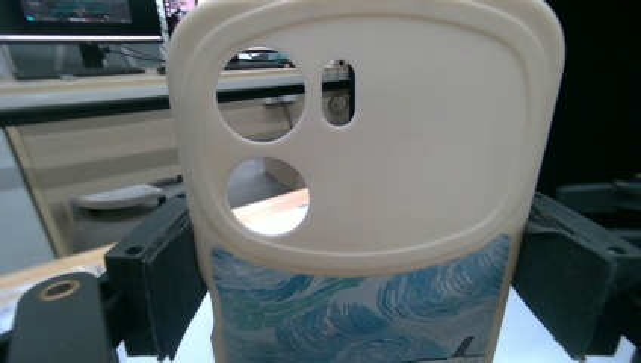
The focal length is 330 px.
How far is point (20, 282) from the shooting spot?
1.277 feet

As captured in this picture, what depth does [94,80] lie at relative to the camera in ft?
4.021

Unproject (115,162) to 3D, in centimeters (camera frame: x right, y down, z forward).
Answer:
(-82.2, -7.3, 130.8)

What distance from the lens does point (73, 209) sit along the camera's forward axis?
1.825 m

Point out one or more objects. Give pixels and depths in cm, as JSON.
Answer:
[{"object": "phone case", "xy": [393, 152], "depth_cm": 6.4}]

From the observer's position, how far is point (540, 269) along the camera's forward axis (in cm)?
7.2

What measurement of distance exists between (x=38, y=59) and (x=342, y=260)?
2151 mm

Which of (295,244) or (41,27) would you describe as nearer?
(295,244)

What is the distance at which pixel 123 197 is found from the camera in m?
1.772

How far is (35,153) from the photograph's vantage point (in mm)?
1149

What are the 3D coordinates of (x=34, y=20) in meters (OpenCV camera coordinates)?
(-1.161, -0.650, 1.321)

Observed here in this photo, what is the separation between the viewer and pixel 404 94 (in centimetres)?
6.1

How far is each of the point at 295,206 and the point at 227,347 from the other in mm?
509

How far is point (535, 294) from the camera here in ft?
0.242

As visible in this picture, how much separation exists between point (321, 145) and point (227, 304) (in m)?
0.043

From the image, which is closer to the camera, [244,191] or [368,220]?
[368,220]

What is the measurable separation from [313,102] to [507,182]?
43 mm

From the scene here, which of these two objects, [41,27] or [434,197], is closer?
[434,197]
